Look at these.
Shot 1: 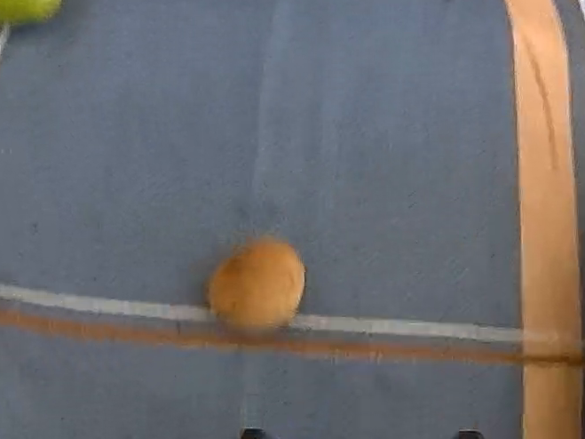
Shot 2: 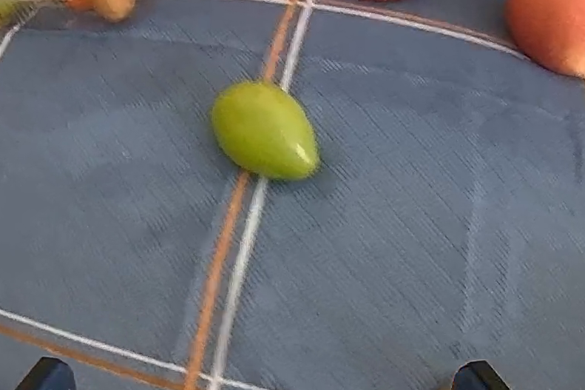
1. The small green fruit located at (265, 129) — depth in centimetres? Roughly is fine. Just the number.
19
